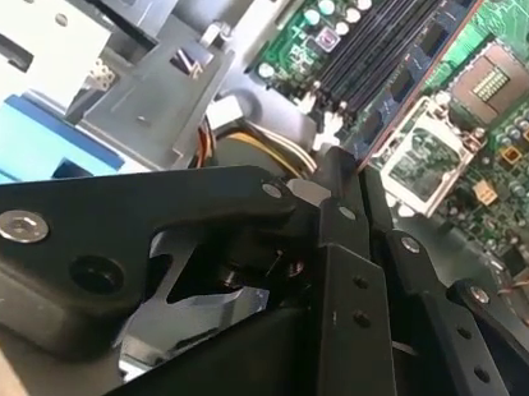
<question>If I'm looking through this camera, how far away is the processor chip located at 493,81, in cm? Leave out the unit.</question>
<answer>30.9</answer>
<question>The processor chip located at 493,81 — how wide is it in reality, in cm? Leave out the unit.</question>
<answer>3.9</answer>
